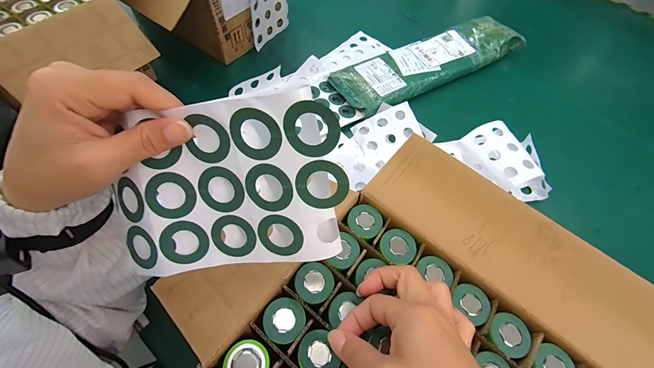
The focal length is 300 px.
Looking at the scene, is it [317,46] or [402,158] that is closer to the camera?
[402,158]

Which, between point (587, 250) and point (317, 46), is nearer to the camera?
point (587, 250)

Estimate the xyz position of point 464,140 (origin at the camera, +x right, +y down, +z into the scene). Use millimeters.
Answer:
(222, -70, 479)

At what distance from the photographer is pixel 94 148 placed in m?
0.162

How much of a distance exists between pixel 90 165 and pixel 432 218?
0.257 meters

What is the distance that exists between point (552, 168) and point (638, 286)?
304mm

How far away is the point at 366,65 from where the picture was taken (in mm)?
572

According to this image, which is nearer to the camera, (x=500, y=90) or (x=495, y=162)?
(x=495, y=162)

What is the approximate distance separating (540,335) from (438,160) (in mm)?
170

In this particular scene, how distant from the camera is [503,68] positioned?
0.624 meters

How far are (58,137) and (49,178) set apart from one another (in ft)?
0.083

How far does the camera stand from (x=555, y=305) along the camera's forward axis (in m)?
0.241

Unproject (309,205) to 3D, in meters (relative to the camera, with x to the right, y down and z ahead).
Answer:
(-0.011, 0.013, 0.182)

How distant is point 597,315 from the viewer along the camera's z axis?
0.236 m

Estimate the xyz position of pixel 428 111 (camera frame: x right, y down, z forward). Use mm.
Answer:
(186, -132, 545)

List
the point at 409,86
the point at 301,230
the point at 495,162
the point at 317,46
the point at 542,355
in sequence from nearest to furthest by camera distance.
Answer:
the point at 301,230 → the point at 542,355 → the point at 495,162 → the point at 409,86 → the point at 317,46

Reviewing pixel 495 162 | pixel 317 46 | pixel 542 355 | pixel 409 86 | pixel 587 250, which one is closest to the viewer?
pixel 542 355

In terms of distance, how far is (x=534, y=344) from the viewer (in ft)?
0.772

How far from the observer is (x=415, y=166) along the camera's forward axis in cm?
30.0

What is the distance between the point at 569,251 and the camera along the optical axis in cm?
26.2

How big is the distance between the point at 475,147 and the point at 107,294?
498mm

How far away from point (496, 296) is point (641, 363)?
106mm

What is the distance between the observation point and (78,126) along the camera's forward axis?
15.9 cm
